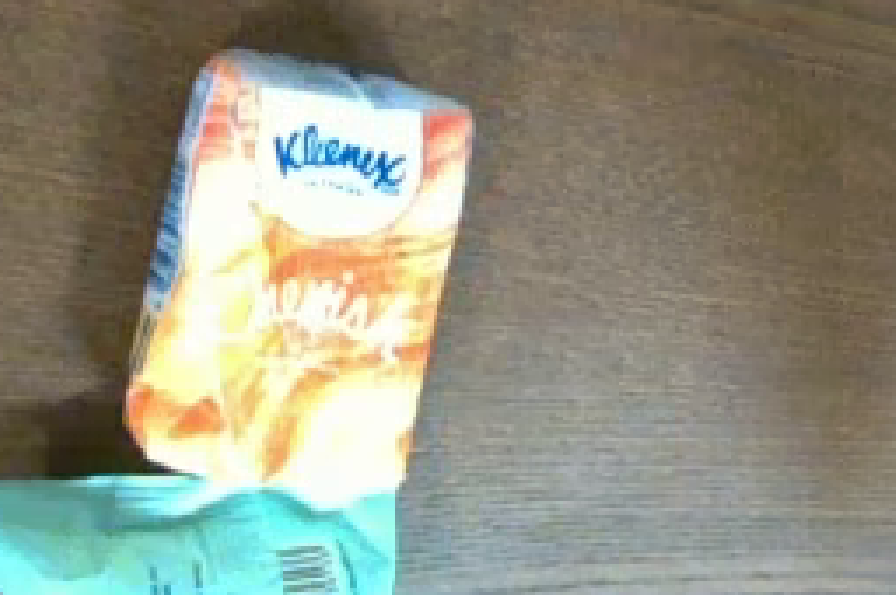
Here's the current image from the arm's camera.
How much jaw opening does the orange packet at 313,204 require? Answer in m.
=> About 0.05 m.
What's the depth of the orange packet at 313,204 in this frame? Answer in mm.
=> About 208 mm.
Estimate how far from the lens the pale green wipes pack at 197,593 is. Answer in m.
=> About 0.20 m.
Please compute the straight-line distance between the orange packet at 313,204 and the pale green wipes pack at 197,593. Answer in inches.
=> About 3 in.
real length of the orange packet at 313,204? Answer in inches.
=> About 3 in.
